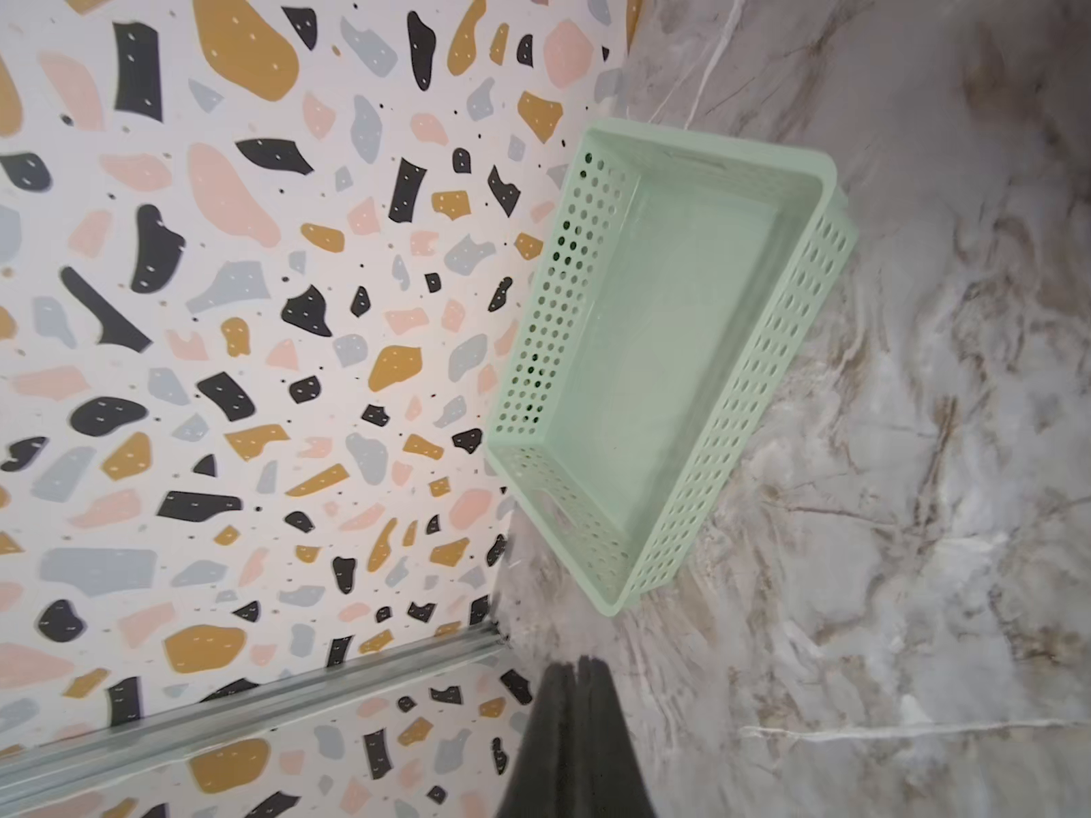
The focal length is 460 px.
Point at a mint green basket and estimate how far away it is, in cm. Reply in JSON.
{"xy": [702, 240], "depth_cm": 40.5}
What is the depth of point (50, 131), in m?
0.297
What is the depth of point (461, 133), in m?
0.442
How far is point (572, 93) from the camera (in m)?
0.496
